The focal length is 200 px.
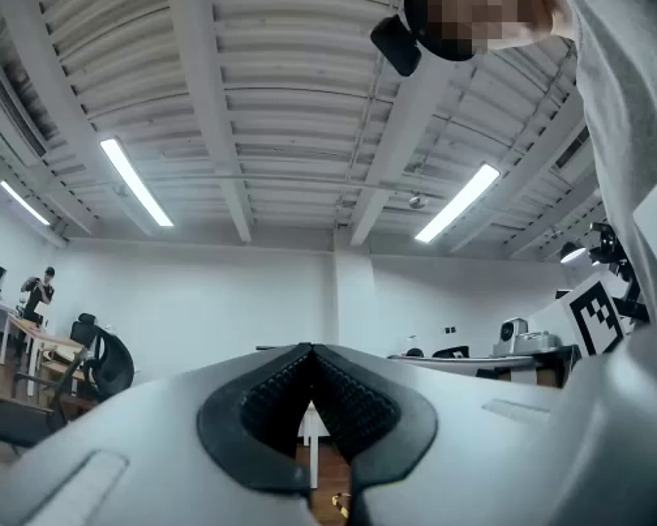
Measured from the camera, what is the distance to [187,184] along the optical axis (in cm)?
201.5

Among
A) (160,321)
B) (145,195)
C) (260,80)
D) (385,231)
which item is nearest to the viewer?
(260,80)

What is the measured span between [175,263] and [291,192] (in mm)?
2115

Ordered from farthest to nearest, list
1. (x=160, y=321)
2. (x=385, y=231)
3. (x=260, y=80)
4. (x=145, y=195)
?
(x=385, y=231) → (x=160, y=321) → (x=145, y=195) → (x=260, y=80)

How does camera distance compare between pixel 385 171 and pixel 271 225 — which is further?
pixel 271 225

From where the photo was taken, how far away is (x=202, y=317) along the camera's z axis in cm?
232.8

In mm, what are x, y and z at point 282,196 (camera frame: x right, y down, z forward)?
(-589, -862, 2398)

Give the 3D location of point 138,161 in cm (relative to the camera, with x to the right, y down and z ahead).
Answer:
(-220.7, -118.9, 152.0)

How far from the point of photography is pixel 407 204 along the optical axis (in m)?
2.64

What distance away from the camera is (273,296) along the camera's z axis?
8.666 ft

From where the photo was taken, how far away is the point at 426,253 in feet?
10.87

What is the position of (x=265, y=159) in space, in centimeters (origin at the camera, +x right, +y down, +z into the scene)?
(-64.6, -107.9, 182.5)

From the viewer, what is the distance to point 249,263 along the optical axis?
275.7 centimetres

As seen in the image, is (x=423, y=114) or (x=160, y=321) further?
(x=160, y=321)

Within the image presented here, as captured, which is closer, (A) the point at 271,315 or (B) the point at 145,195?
(B) the point at 145,195

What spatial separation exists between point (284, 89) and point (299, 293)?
2.37 metres

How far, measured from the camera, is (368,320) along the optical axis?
2510mm

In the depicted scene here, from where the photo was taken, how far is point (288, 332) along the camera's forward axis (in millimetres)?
2501

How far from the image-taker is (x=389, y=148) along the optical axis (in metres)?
1.57

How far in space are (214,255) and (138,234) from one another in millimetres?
1521

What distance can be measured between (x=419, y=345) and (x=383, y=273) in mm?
1210

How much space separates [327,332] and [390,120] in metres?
2.52

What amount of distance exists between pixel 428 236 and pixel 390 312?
48.24 inches
